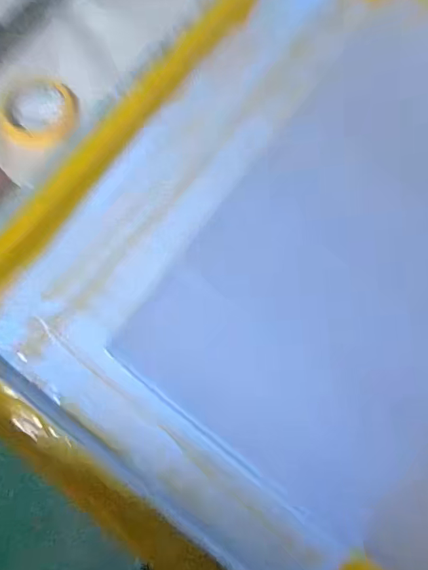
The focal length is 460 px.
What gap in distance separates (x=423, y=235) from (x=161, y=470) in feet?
1.34

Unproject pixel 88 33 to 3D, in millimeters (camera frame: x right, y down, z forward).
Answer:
(-183, -367, 662)

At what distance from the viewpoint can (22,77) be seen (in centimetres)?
60.8

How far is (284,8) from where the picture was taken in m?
0.61

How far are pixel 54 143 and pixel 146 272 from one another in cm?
21.5

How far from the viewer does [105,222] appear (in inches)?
20.97

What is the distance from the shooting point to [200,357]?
61.5cm

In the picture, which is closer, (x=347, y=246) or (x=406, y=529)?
(x=406, y=529)

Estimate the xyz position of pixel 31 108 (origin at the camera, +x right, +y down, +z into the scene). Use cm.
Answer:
(-25.4, -24.5, 62.8)

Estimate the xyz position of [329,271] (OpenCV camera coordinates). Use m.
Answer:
(0.154, -0.018, 0.625)

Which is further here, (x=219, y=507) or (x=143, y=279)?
(x=143, y=279)

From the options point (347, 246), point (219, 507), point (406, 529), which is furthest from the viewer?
point (347, 246)

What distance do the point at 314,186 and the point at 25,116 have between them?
409mm

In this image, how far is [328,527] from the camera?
22.07 inches

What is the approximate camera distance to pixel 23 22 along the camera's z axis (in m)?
0.65

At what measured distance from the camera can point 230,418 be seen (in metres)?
0.61

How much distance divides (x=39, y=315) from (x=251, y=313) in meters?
0.28

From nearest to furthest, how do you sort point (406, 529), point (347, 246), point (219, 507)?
1. point (219, 507)
2. point (406, 529)
3. point (347, 246)

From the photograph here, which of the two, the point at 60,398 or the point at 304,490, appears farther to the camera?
the point at 304,490

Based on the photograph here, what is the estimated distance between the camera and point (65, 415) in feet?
1.58

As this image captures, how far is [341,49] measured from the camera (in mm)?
601

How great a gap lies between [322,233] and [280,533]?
1.193ft

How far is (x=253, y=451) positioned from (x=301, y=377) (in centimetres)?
11.5
